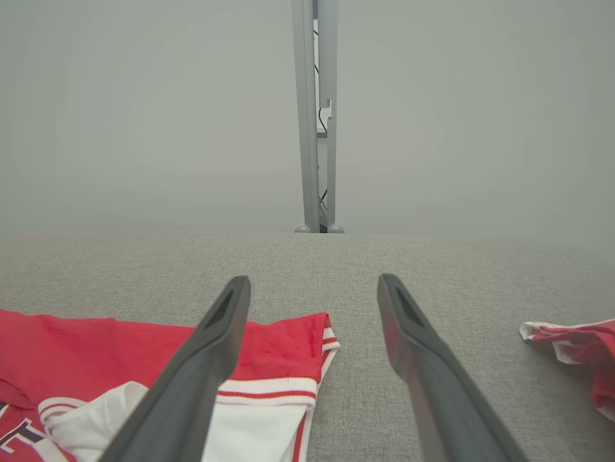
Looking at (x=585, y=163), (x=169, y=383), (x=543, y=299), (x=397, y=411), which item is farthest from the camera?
(x=585, y=163)

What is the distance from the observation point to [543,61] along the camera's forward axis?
1.794 ft

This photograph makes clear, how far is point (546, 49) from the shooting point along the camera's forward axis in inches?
21.19

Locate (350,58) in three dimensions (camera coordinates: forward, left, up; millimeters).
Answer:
(586, -76, 307)

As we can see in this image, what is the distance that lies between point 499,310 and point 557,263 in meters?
0.133

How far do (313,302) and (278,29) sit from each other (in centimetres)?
51.5

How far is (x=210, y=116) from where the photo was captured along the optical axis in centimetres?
64.6

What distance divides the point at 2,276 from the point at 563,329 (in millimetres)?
550

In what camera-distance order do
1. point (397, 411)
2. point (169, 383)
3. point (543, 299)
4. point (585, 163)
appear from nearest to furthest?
point (169, 383), point (397, 411), point (543, 299), point (585, 163)

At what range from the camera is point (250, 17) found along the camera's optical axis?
0.573 m

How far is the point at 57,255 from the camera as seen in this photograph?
39.3 centimetres

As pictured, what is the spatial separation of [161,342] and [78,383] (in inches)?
2.12

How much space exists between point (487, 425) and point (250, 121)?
25.86 inches

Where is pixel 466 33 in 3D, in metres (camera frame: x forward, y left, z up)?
(0.547, -0.267, 0.332)

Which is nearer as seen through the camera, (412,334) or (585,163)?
(412,334)

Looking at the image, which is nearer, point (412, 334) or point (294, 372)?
point (412, 334)

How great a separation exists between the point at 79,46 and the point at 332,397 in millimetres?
761

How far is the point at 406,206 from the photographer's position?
68.8 cm

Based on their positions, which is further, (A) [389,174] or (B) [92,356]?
(A) [389,174]

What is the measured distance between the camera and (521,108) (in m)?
0.581

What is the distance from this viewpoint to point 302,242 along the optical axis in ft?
1.303

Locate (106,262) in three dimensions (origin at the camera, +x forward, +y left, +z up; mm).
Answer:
(366, 236, -37)

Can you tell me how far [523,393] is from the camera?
0.196m
